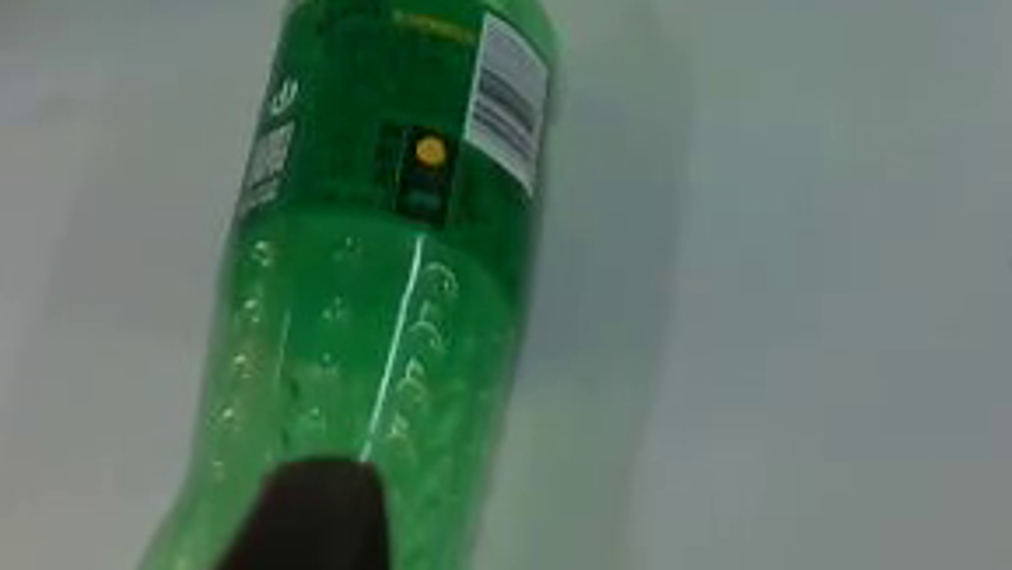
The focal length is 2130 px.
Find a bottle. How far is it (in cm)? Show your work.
Pixel: (383, 229)
Edge pixels: (232, 228), (523, 305)
Apparent span = sqrt((523 - 232)**2 + (305 - 228)**2) = 301 px
Real span ~ 5.9 cm
Depth = focal length * real span / apparent span = 2130 * 5.9 / 301 = 41.8 cm
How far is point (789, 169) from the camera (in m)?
0.48
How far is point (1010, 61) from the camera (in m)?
0.49
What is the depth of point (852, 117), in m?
0.49
